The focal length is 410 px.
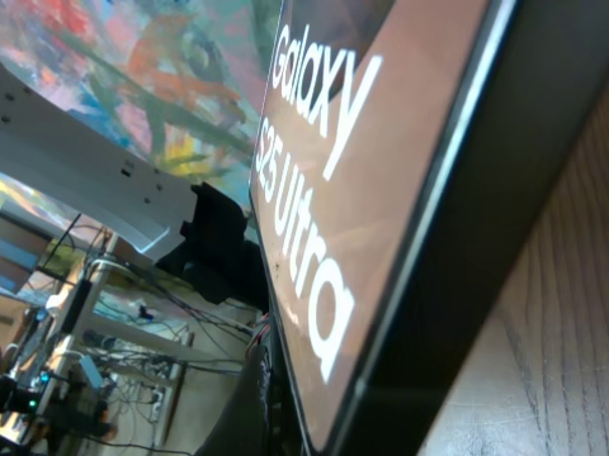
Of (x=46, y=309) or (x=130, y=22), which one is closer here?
(x=130, y=22)

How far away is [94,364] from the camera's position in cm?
133.7

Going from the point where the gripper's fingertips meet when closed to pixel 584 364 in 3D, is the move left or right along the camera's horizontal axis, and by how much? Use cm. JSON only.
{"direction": "right", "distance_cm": 15.8}

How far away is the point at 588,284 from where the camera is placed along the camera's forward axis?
0.816 ft

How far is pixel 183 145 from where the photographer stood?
1.15m

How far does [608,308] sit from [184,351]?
1.71 m

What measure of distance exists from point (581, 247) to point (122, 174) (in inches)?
12.72

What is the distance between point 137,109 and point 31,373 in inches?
41.09

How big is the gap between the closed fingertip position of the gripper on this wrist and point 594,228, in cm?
24.7

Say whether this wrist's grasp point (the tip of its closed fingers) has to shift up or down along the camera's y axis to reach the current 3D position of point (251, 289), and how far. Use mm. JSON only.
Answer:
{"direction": "down", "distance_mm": 25}

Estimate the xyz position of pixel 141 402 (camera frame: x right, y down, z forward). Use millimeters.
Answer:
(-1001, 1069, 2452)

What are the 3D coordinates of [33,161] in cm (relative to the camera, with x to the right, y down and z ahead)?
(-19.1, -4.7, 27.6)

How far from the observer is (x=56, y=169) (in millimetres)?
285

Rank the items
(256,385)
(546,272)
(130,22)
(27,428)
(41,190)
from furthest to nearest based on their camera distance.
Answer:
(27,428) → (130,22) → (41,190) → (546,272) → (256,385)

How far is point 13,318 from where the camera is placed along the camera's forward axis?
113.77 inches

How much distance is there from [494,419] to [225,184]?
1099 mm

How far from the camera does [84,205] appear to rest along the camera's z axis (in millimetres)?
306

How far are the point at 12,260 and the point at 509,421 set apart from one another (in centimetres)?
197.9

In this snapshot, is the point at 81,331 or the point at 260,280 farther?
the point at 81,331

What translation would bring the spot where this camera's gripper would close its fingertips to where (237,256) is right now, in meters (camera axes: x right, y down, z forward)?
(-0.056, -0.008, 0.285)

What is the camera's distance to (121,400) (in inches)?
106.52

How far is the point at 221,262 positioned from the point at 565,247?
0.853 ft

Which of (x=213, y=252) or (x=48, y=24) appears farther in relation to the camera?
(x=48, y=24)

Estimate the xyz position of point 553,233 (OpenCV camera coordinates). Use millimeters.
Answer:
(161, 4, 277)

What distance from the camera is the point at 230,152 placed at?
114.3 centimetres

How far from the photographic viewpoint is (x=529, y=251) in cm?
28.4

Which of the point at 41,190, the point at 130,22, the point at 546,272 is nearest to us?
the point at 546,272
